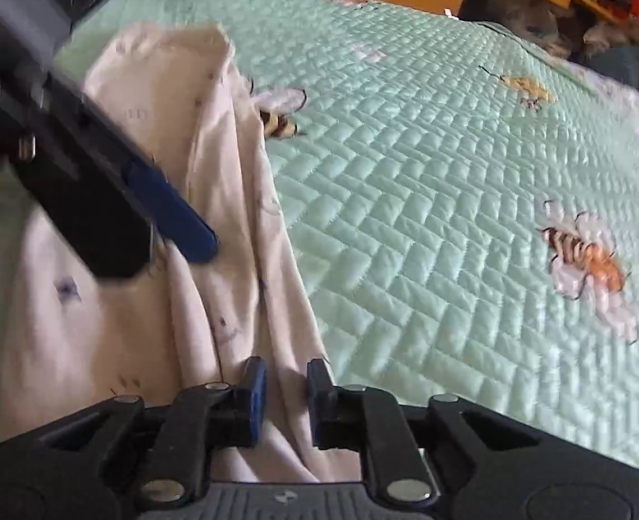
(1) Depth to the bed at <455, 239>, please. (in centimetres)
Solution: 25.5
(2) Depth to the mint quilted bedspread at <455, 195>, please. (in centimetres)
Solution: 28.8
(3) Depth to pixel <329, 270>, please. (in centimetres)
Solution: 21.2
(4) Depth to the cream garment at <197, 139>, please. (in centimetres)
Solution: 24.0
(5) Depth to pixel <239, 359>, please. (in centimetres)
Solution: 16.2
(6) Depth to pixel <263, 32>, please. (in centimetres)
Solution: 42.3
